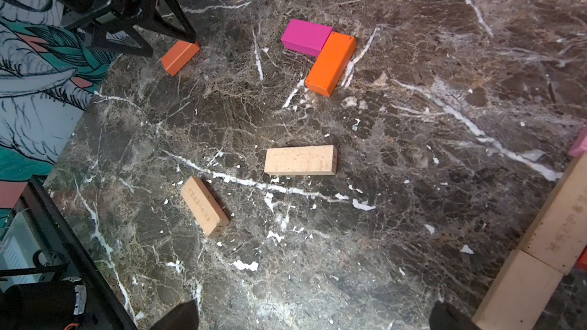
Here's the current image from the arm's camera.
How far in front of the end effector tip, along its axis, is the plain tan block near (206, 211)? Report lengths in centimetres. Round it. 16 cm
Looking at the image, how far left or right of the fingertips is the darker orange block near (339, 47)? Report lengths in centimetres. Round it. 3 cm to the right
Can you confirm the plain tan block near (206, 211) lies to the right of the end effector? no
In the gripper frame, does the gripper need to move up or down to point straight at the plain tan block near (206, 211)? down
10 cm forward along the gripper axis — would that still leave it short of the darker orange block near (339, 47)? yes
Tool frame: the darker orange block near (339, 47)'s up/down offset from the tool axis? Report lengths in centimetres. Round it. 9 cm up
